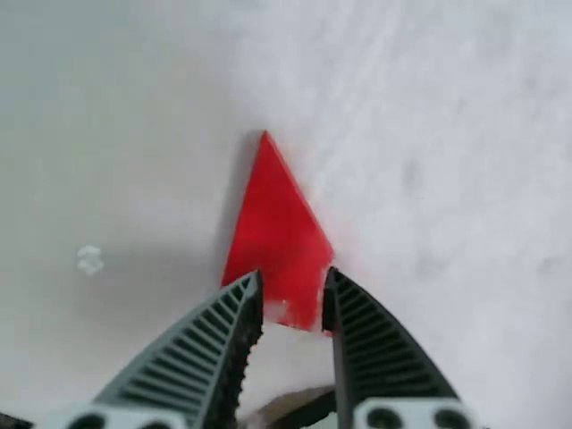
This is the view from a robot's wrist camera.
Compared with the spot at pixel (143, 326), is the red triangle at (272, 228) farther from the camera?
No
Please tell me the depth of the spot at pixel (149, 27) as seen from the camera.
12.5 cm
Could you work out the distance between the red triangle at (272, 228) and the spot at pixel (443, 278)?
6.8 cm
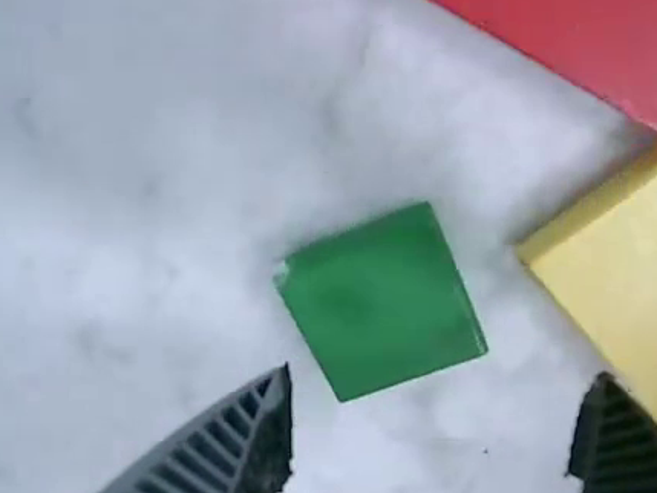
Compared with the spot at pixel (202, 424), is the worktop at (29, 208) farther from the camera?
Yes
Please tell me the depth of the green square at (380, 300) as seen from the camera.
14.0 cm
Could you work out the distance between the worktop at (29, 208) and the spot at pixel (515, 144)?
9.8 cm
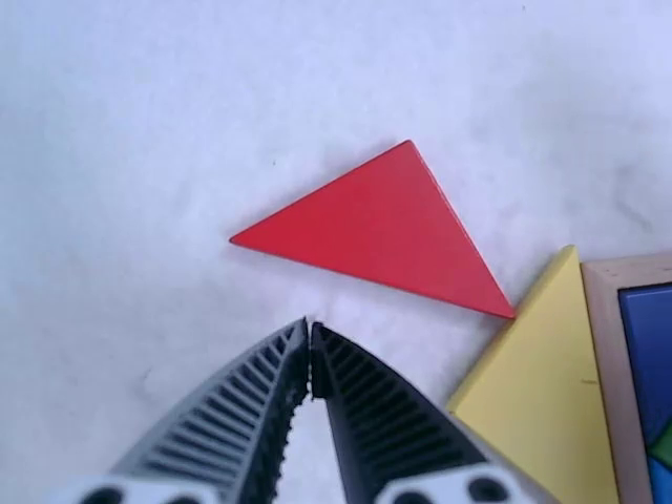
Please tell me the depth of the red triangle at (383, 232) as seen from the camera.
15.3 cm
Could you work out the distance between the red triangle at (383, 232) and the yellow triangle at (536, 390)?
6.8 cm
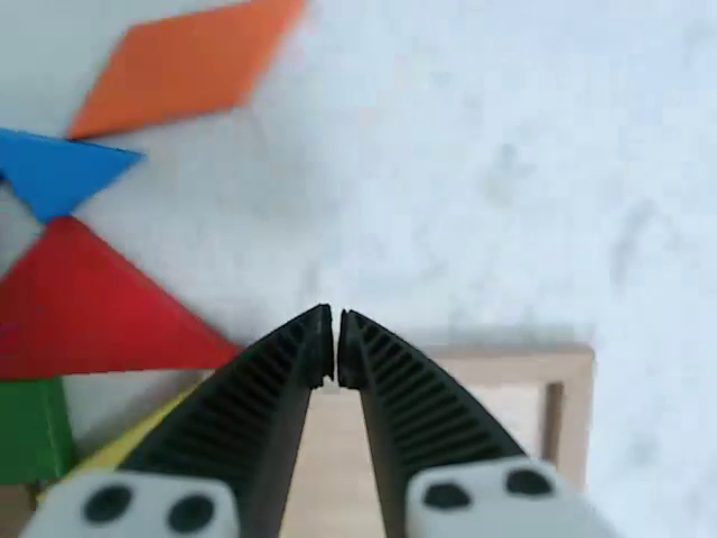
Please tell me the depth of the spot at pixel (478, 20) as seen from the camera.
15.1 cm
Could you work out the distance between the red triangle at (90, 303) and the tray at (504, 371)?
13.2 cm
